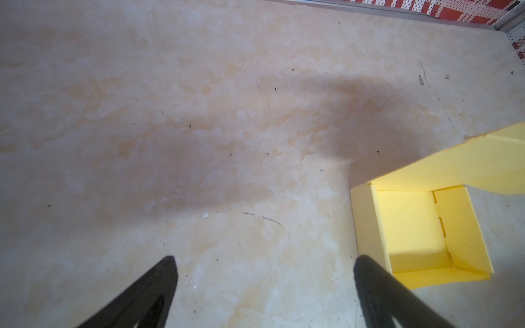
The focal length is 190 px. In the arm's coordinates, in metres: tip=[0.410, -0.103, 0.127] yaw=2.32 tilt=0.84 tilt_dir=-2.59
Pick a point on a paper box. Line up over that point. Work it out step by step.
Paper box: pixel (418, 231)
Going straight down, the gripper lands at: (241, 250)
Error right in the picture ≈ 0.250 m
Error up in the picture ≈ 0.016 m
Picture right, in the arm's axes = (cos(yaw), sin(yaw)) = (cos(2.32), sin(2.32)) = (-0.681, 0.732)
Picture up, in the arm's axes = (-sin(yaw), cos(yaw)) = (-0.732, -0.681)
Move = error right × picture right + error up × picture up = 0.250 × (-0.681, 0.732) + 0.016 × (-0.732, -0.681) = (-0.182, 0.172) m
Target = tip + move = (0.410, -0.103) + (-0.182, 0.172) = (0.228, 0.069) m
Distance to move = √((-0.182)² + 0.172²) = 0.250 m
Lined up before the move (within 0.02 m)? 0.250 ≥ 0.02, so no
